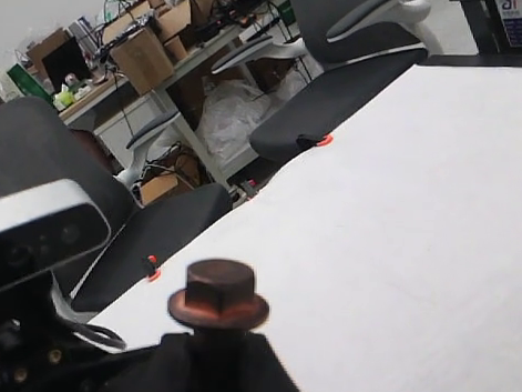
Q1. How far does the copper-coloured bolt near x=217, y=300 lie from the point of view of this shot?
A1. About 98mm.

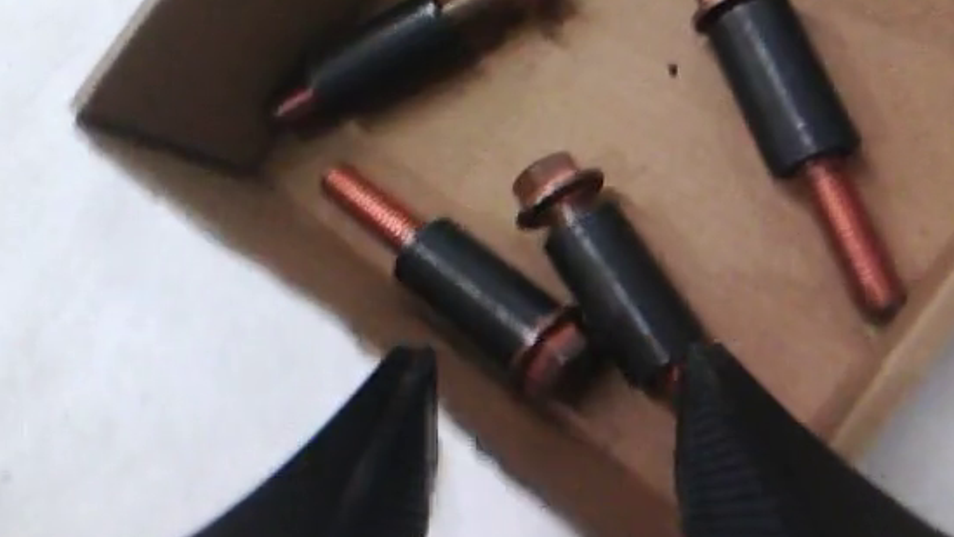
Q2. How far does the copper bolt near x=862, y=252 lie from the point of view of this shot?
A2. About 153mm.

